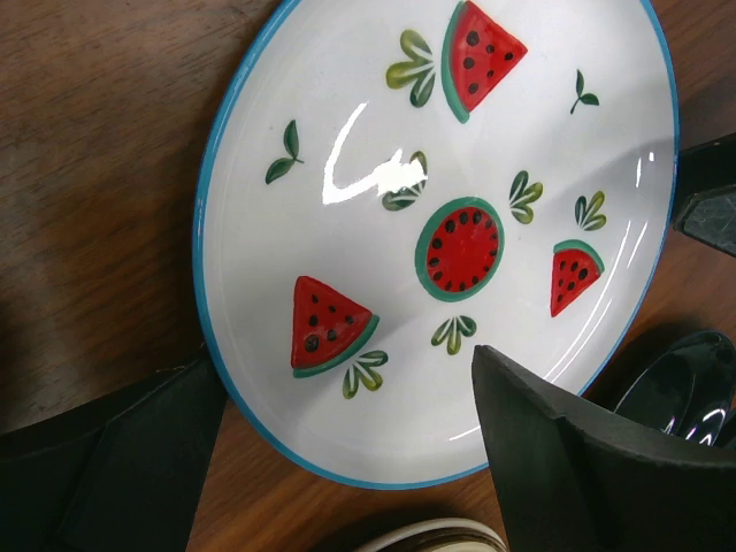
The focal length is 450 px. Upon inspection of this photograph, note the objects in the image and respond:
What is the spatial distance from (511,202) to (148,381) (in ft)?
0.44

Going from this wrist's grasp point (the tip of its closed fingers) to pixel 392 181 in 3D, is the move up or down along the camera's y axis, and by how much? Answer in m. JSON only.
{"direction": "up", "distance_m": 0.056}

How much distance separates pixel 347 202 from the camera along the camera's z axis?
13.7 cm

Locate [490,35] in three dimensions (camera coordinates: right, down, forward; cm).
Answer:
(3.6, -7.7, 14.1)

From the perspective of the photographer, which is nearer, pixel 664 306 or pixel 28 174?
pixel 28 174

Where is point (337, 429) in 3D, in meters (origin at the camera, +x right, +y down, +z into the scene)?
(-0.014, 0.054, 0.162)

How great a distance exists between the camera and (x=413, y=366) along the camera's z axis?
0.17 meters

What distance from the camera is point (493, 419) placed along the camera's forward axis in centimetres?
12.4

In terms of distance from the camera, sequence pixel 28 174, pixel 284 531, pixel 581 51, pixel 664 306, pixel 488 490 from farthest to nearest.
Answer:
pixel 664 306
pixel 488 490
pixel 284 531
pixel 581 51
pixel 28 174

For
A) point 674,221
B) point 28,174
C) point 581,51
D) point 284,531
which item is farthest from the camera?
point 674,221

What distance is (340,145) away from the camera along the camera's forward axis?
13.0 centimetres

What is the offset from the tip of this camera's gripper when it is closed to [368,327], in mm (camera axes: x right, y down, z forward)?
(6, -8, 8)

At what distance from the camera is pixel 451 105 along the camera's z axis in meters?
0.14

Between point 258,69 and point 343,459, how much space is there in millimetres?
132

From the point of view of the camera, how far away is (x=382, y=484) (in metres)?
0.18

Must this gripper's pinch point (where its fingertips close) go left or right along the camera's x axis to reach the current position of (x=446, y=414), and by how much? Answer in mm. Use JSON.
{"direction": "right", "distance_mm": 38}

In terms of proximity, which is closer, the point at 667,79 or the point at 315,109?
the point at 315,109

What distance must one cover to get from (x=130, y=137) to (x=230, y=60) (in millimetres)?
33

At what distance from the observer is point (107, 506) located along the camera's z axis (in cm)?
7.7

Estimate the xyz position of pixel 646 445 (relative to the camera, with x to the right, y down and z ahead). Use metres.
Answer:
(0.044, 0.027, 0.071)

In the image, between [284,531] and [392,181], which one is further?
[284,531]

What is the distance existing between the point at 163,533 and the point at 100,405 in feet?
0.11

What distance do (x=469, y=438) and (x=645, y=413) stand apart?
0.16 meters

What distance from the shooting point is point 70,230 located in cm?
11.6

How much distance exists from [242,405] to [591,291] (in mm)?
160

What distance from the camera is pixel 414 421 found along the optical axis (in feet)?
0.59

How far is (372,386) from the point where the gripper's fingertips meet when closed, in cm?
2.4
